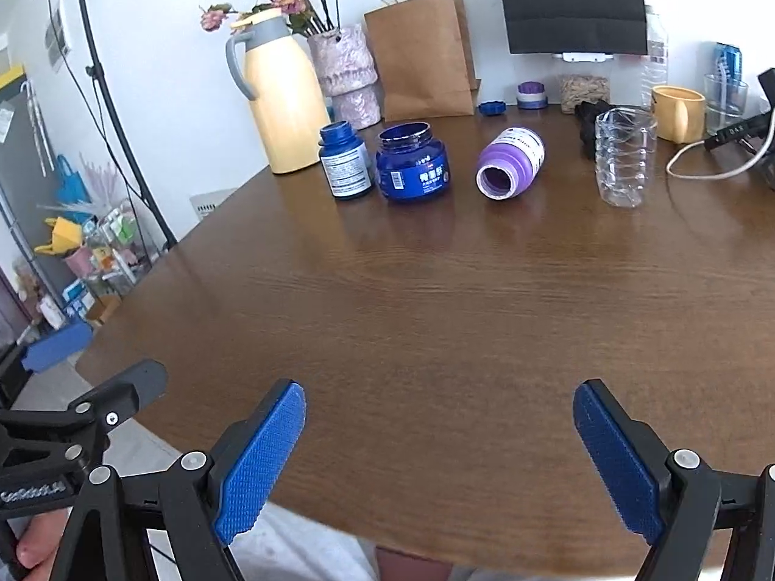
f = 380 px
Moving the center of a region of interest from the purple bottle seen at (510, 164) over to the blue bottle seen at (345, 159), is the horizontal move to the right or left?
left

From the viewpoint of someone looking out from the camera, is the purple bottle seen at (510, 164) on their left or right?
right

